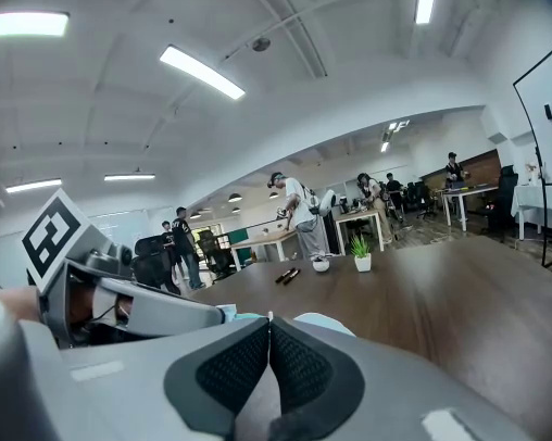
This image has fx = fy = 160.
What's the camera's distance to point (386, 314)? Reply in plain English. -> 0.26 meters.
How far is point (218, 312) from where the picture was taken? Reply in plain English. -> Maybe 0.12 meters.
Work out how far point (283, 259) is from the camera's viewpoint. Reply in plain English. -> I'd say 2.25 meters.
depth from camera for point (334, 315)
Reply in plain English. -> Roughly 0.32 meters from the viewpoint.
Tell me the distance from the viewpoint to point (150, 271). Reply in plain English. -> I'd say 1.34 meters.
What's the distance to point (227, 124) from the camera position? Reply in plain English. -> Roughly 3.45 meters.
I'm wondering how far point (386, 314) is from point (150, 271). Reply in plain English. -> It comes to 1.86 meters.
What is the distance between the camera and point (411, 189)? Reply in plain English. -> Point (411, 189) sits about 4.28 meters away.
